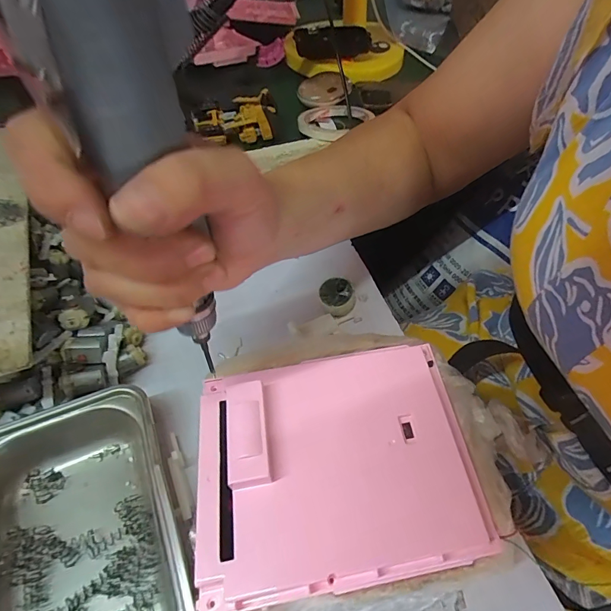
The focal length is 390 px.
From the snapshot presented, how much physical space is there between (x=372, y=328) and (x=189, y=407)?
16.0cm

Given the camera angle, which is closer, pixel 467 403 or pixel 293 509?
pixel 293 509

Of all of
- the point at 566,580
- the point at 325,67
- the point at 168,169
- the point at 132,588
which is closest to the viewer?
the point at 168,169

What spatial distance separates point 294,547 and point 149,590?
99 mm

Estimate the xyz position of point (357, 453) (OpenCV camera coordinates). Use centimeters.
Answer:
(3.1, 8.6, 23.0)

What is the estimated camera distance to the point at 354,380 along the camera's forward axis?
253 millimetres

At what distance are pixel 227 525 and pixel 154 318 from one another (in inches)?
4.70

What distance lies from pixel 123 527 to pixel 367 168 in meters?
0.287

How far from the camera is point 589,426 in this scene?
0.875 ft

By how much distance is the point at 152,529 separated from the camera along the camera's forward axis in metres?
0.262

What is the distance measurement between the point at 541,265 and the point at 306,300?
198mm

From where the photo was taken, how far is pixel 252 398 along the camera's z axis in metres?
0.240

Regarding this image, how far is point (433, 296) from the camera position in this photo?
2.897ft

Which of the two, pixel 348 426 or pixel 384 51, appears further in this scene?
pixel 384 51

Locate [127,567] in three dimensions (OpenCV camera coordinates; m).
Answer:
(-0.104, 0.155, 0.248)

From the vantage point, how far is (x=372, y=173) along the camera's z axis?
283mm

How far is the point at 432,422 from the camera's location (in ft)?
0.804

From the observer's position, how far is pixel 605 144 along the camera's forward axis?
183mm

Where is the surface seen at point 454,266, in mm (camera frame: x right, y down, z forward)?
(334, -88, 853)

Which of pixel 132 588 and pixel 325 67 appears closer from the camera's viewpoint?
pixel 132 588

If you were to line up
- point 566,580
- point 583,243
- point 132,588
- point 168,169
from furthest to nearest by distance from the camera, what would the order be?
point 566,580 > point 132,588 > point 583,243 > point 168,169

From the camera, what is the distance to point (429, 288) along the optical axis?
2.937ft
